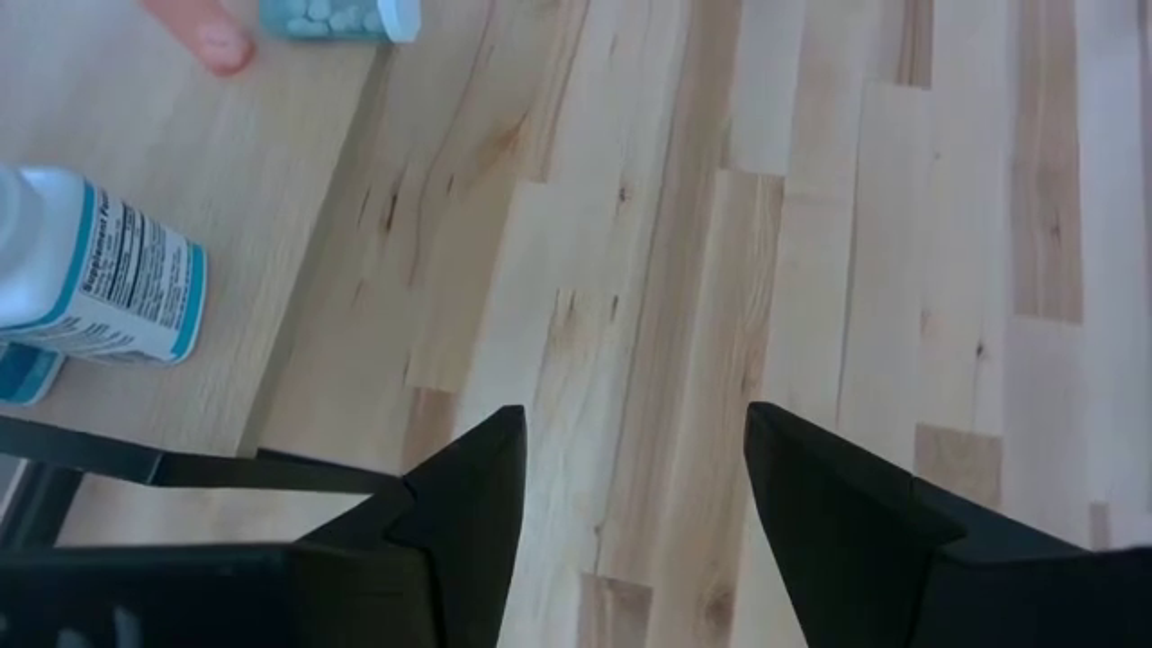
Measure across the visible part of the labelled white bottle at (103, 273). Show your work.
True size ≈ 5.7 cm
Opposite edges: (103, 189), (103, 360)
Size in the image = 360 - 189 = 171 px
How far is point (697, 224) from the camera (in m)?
0.375
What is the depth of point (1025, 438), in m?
0.322
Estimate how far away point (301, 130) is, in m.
0.243
